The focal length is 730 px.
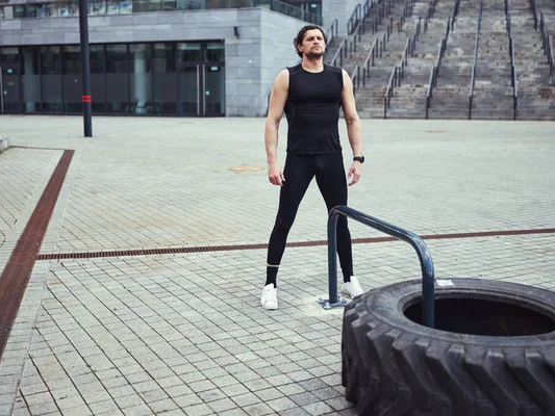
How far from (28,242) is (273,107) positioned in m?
3.47

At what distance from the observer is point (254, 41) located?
31.7m

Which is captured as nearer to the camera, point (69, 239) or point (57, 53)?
point (69, 239)

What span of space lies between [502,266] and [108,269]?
3.32 meters

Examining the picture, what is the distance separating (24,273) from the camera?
19.8 ft

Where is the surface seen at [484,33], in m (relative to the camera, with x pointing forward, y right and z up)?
(35.30, 9.92, 8.35)

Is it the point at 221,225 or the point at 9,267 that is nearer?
the point at 9,267

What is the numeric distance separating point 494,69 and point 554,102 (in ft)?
13.5

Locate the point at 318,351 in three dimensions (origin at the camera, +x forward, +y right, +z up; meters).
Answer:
(4.27, 0.24, -0.83)

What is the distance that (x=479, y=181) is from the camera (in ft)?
38.0

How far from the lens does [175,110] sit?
111 feet

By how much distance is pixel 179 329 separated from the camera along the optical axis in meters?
4.65

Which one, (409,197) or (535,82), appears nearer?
(409,197)

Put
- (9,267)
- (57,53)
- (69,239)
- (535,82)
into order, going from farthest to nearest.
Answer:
(57,53) > (535,82) > (69,239) > (9,267)

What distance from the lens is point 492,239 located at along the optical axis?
7347 millimetres

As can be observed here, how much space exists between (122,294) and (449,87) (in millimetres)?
26979

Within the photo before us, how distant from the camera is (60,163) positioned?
548 inches

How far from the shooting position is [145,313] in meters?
4.97

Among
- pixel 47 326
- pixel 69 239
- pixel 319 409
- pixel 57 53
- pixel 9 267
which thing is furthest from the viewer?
pixel 57 53

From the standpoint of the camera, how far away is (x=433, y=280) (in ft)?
10.8

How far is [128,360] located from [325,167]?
6.04 feet

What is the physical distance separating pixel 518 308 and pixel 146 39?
104ft

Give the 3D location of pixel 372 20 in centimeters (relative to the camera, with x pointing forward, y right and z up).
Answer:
(4050, 521, 1035)
